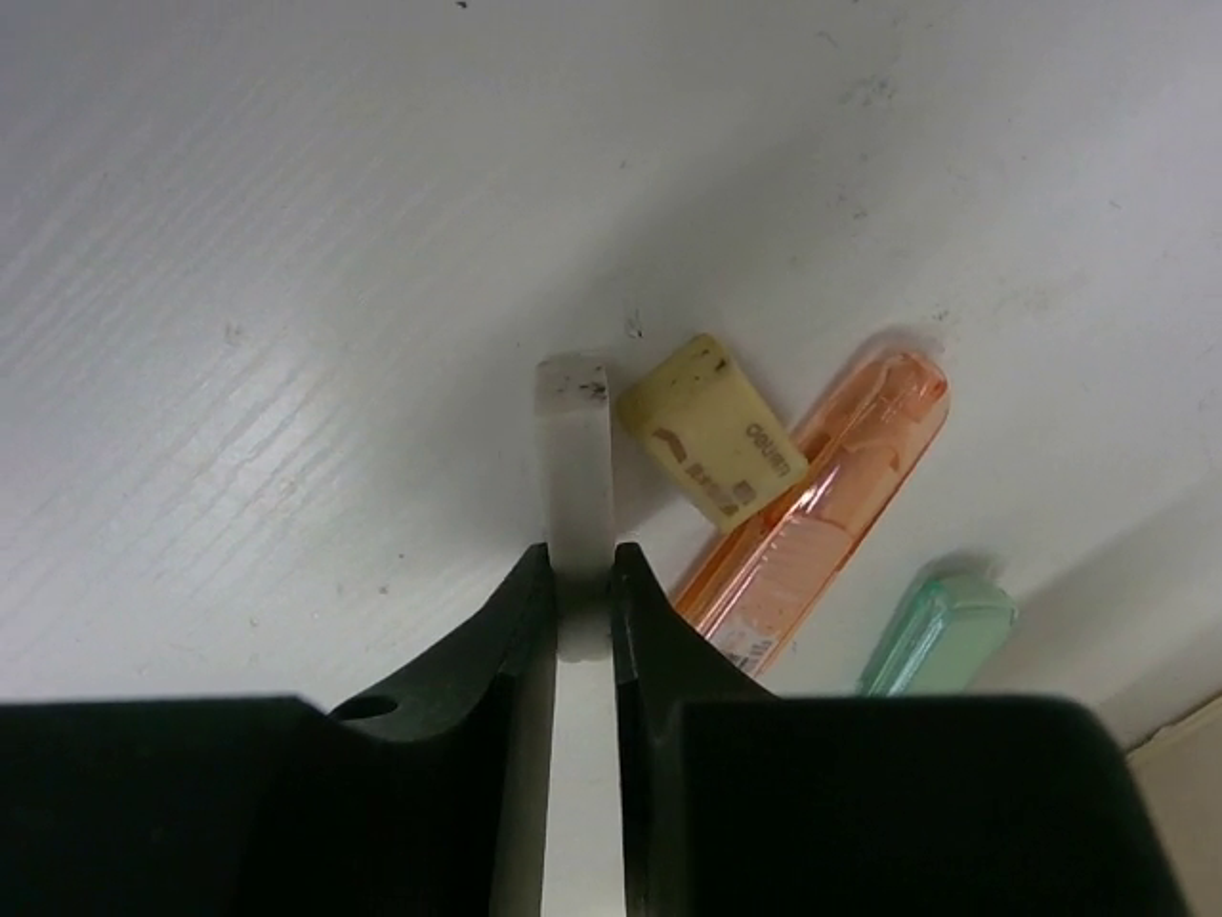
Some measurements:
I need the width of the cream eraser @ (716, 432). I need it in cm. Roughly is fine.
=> Approximately 2 cm.
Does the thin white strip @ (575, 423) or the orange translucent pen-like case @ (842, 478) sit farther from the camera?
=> I'd go with the orange translucent pen-like case.
